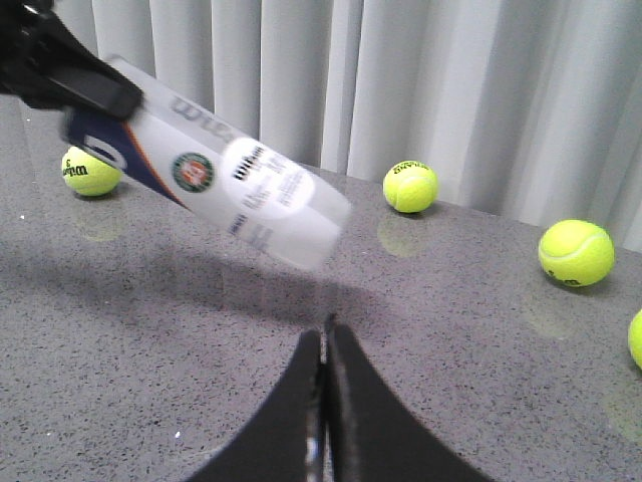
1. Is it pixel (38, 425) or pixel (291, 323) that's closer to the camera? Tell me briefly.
Comparing how far pixel (38, 425) and pixel (291, 323) are from the camera, the nearer is pixel (38, 425).
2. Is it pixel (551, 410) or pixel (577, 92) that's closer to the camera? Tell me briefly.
Comparing how far pixel (551, 410) and pixel (577, 92) are from the camera, the nearer is pixel (551, 410).
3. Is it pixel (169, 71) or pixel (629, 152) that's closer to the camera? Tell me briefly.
Comparing how far pixel (169, 71) and pixel (629, 152) are from the camera, the nearer is pixel (629, 152).
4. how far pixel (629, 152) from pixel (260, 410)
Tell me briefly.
Pixel (260, 410) lies at a distance from pixel (629, 152) of about 63.3 centimeters.
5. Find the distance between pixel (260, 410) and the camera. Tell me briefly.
Pixel (260, 410) appears at a camera distance of 8.0 centimeters.
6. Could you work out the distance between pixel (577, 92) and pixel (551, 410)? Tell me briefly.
Between pixel (577, 92) and pixel (551, 410), the distance is 37.5 centimeters.
